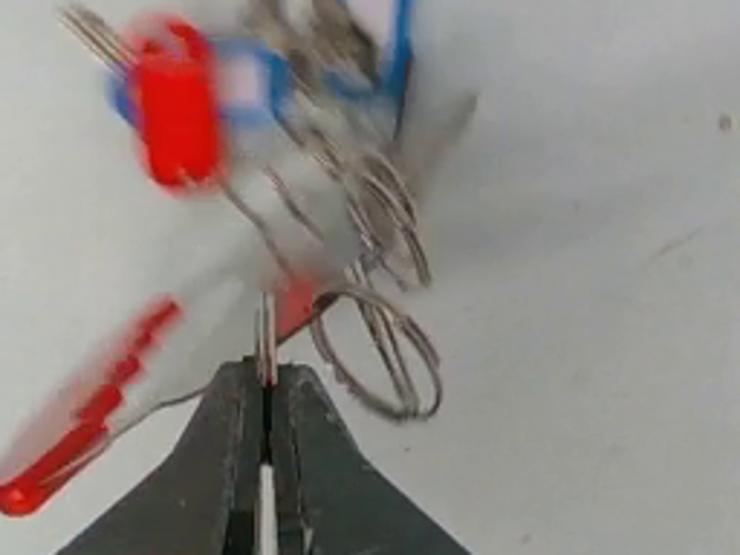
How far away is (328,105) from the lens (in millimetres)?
311

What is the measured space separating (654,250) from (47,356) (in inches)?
6.82

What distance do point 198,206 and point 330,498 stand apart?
22.5 cm

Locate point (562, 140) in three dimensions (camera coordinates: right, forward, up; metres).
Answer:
(0.053, 0.321, 0.039)

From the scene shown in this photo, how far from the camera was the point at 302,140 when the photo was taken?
311 mm

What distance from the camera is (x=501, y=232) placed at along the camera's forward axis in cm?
32.1

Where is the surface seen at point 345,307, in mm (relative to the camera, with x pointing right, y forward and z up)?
(-7, 318, -8)

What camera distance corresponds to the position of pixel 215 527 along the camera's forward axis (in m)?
0.089

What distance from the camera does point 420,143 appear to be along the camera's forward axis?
318 millimetres

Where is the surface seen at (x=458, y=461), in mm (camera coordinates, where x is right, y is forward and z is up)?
(24, 323, -52)

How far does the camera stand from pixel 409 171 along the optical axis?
1.044ft

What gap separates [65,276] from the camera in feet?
1.022

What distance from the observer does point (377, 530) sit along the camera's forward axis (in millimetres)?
90

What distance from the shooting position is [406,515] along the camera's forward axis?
3.67 inches

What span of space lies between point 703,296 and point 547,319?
0.147 ft

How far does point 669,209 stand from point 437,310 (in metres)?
0.071

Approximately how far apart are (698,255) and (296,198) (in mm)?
114
